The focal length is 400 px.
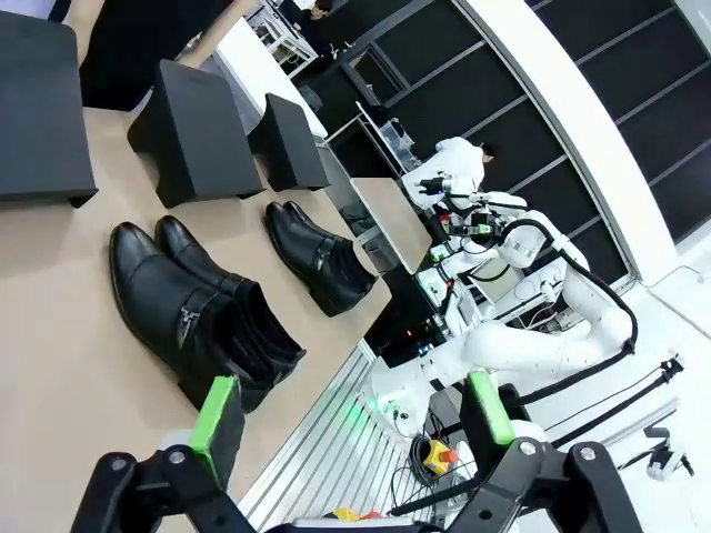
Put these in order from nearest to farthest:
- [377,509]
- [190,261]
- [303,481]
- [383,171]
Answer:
[190,261] → [303,481] → [377,509] → [383,171]

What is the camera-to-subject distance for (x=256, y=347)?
17.83 inches

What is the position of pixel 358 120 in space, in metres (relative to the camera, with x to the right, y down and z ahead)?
(0.037, -1.691, 4.269)

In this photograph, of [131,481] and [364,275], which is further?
[364,275]

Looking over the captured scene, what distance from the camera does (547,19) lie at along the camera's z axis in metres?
3.227

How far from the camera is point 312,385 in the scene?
64.8cm

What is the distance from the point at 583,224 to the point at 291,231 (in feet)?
13.378

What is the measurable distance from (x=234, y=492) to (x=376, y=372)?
0.737 meters

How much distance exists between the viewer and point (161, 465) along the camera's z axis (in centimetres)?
9.3

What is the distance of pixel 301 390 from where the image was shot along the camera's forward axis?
0.617 m

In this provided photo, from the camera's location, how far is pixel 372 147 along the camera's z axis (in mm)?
4518

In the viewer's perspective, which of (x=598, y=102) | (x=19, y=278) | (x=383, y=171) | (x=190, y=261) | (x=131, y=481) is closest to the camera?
(x=131, y=481)

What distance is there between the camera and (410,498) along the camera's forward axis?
3.046 feet

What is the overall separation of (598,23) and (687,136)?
1.477 metres

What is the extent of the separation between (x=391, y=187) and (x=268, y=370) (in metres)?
2.447

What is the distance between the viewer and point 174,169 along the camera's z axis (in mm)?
554

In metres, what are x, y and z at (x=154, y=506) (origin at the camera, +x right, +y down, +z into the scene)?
(-0.056, 0.065, 0.089)

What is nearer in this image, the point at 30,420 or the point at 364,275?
the point at 30,420

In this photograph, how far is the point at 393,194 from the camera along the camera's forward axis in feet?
8.939

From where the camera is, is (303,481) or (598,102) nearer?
(303,481)

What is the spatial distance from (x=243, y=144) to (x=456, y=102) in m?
3.912

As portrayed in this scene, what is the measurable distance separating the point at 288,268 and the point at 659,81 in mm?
4360

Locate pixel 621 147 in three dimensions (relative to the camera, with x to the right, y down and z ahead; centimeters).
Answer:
(268.4, -126.4, 329.9)
